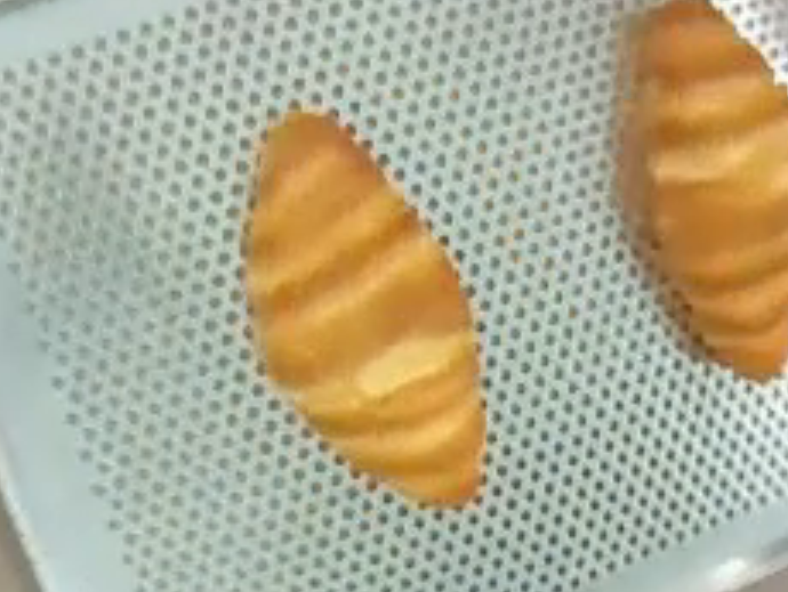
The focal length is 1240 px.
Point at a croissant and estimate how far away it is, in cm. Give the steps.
Position in the image: (361, 313)
Edges: (316, 115), (399, 489)
Span in pixels = sqrt((399 - 316)**2 + (489 - 115)**2) = 383 px
Actual span ~ 13.0 cm
Depth = focal length * actual span / span in pixels = 1240 * 13.0 / 383 = 42.1 cm
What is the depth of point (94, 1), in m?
0.40
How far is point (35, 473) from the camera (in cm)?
42.6
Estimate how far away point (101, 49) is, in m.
0.40
